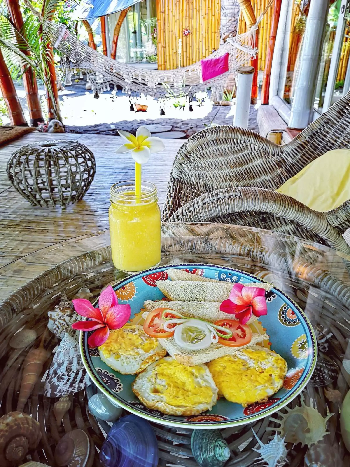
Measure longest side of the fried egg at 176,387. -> ~95 mm
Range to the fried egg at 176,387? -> ~584 mm
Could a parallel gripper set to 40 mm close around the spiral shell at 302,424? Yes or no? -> no
